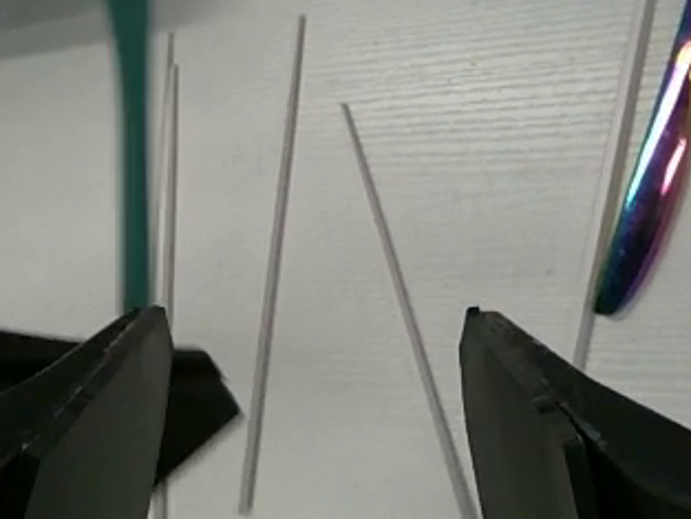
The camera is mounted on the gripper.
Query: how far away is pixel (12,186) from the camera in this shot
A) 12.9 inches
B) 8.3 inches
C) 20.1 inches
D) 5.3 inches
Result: C)
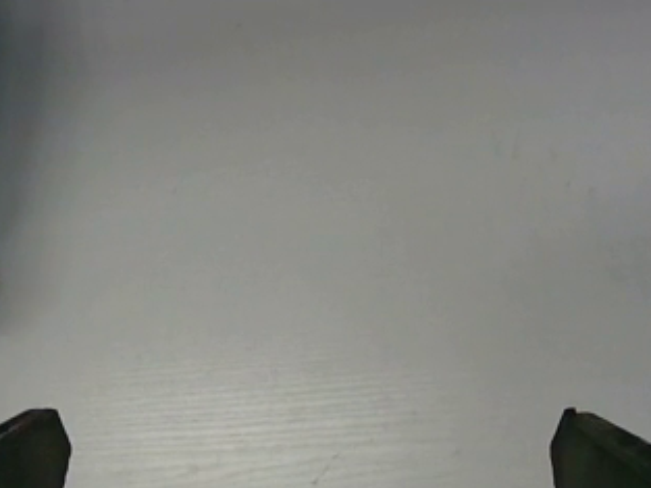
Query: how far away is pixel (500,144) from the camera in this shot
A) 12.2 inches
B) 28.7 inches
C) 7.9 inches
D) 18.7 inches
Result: D)
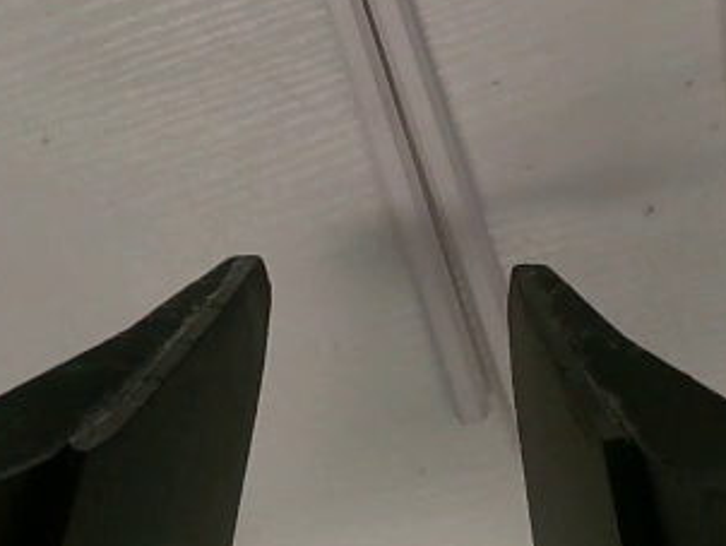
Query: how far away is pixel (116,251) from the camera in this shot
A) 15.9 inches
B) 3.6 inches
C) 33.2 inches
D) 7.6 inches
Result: D)
